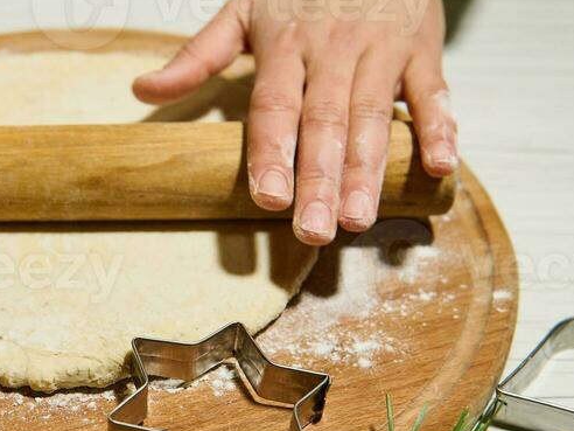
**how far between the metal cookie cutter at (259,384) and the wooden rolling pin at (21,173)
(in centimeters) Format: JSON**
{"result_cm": 13.1}

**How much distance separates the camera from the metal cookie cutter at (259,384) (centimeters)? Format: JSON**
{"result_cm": 56.0}

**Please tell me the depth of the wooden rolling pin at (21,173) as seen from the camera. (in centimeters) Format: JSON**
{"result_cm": 59.2}

